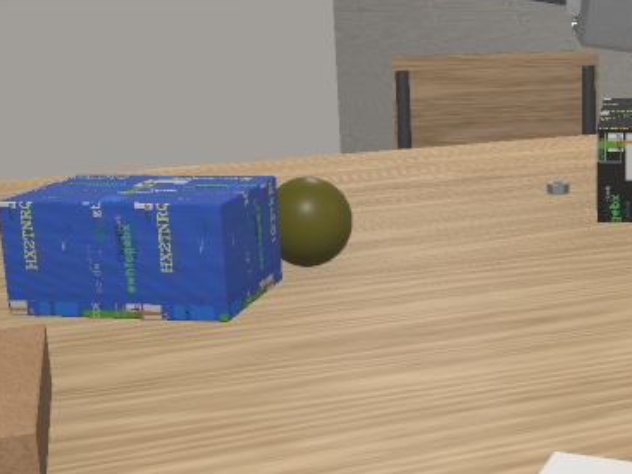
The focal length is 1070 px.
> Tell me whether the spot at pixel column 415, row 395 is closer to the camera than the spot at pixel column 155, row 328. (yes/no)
Yes
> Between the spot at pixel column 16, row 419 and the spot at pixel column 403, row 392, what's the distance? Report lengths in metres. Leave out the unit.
0.16
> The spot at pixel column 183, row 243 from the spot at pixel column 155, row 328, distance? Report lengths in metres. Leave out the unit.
0.05
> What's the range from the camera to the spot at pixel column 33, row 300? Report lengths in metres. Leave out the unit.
0.62
